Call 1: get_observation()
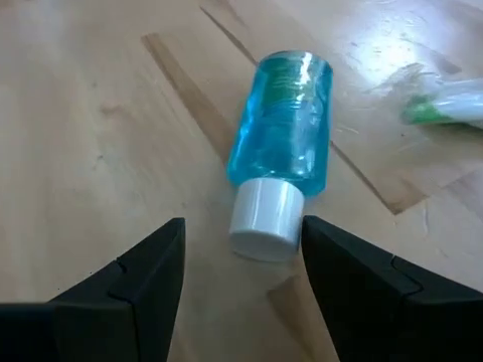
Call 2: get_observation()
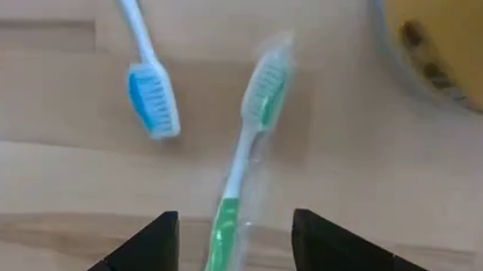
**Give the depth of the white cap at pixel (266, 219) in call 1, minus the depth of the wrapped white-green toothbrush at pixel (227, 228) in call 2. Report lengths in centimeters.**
-8.4

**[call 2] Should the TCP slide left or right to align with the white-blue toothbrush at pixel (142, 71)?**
left

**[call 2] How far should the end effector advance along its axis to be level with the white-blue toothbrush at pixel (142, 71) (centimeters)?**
6.4

